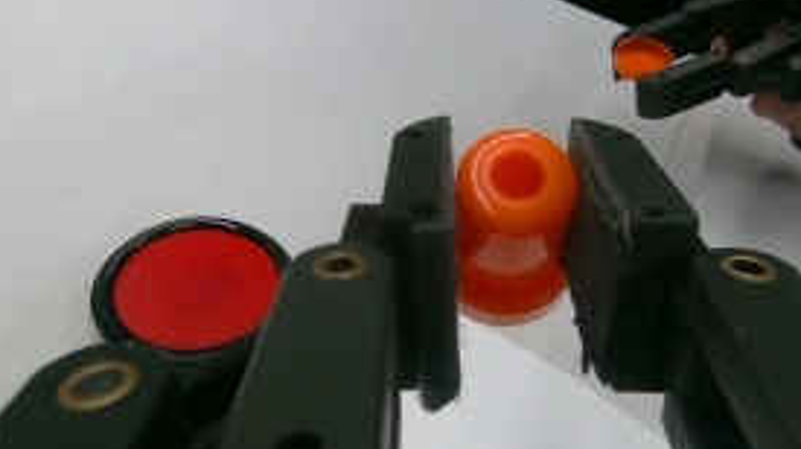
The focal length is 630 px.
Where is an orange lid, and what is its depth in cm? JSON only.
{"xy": [645, 56], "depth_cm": 29.5}
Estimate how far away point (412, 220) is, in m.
0.08
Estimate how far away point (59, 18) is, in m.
0.34
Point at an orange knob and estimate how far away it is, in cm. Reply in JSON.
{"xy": [514, 167], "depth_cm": 9.6}
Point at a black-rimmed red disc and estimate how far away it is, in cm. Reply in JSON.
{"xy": [184, 287], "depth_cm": 22.3}
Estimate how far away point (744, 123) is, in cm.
42.5
